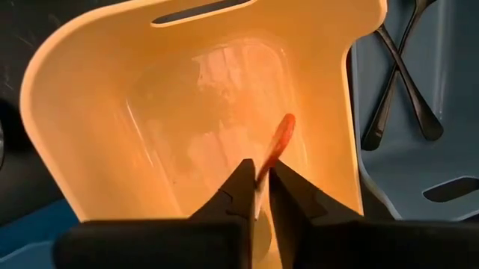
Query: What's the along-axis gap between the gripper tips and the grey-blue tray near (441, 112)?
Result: Around 112 mm
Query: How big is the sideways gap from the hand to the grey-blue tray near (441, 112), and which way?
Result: 170 mm right
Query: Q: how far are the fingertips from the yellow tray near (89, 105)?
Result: Around 85 mm
